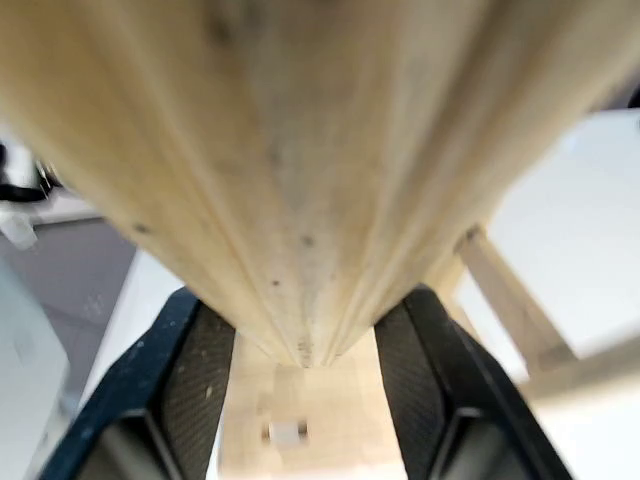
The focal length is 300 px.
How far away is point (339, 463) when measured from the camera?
0.753 feet

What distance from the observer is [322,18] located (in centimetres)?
3.4

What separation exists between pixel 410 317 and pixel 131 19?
0.224 feet

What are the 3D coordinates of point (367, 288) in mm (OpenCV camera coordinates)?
(12, 7, 66)

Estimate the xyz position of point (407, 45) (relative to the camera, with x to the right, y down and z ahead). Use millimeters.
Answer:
(11, -25, 36)

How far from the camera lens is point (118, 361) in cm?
6.0

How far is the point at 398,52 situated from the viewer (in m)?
0.036

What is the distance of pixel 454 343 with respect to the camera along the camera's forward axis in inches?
2.48

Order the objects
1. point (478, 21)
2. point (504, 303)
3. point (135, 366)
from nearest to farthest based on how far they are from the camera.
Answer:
1. point (478, 21)
2. point (135, 366)
3. point (504, 303)

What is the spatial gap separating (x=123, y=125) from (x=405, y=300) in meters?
0.064

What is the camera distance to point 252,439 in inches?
9.59

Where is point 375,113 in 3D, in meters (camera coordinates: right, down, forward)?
(0.008, -0.019, 0.040)

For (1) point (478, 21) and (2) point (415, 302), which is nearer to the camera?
(1) point (478, 21)

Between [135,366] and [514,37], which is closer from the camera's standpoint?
[514,37]

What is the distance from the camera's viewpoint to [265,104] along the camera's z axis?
0.039 meters

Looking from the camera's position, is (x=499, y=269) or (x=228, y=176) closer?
(x=228, y=176)

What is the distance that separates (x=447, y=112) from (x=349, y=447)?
255 millimetres

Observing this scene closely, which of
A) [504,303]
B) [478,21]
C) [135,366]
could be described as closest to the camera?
[478,21]

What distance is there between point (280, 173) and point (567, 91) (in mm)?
42

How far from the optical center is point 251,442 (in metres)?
0.243

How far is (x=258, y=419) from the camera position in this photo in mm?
253

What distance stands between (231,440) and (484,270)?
0.233m

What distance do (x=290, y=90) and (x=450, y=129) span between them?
2.3 centimetres
